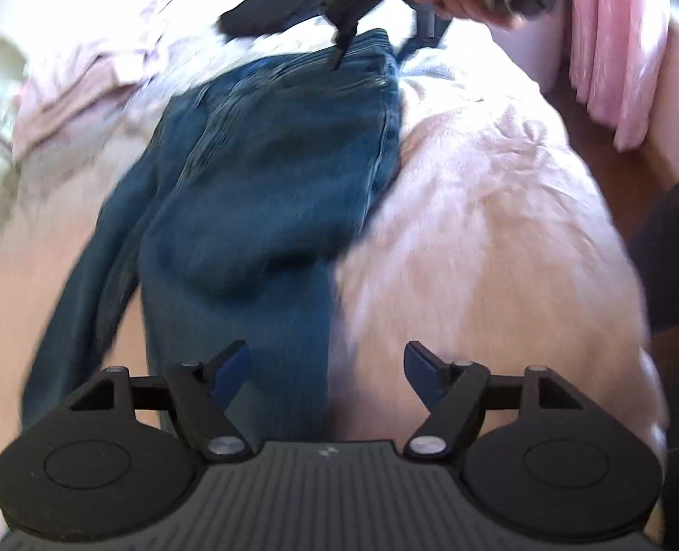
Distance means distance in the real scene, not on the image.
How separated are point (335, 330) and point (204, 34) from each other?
0.702 metres

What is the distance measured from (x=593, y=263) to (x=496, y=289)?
6.7cm

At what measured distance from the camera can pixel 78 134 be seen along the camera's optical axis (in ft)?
2.131

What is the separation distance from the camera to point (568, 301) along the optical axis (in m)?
0.159

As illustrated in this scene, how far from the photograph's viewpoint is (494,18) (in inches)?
6.72

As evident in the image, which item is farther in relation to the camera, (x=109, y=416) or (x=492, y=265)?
(x=492, y=265)

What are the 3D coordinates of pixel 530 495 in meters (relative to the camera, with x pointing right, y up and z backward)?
(0.033, -0.038, -0.043)

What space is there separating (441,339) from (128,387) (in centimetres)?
14.4

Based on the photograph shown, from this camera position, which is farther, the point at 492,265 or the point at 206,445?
the point at 492,265

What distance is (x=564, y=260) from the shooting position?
0.169 meters

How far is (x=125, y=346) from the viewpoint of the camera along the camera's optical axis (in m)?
0.281

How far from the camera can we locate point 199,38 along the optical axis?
1.798 feet

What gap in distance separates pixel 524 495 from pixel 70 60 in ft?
3.830

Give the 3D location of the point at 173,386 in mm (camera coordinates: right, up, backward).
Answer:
(-45, -31, -83)

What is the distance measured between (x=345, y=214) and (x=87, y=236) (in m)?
0.417

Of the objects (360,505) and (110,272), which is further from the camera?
(110,272)

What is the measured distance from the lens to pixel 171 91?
494 millimetres

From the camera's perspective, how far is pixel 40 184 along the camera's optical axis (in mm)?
634

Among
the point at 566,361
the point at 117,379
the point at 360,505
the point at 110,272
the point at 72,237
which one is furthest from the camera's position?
the point at 72,237

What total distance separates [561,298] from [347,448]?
0.517 ft

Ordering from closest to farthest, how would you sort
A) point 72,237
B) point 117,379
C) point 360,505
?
point 360,505
point 117,379
point 72,237

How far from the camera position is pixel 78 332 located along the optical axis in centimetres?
32.0

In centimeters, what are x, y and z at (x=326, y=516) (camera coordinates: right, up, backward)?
(-0.2, -3.8, -4.5)
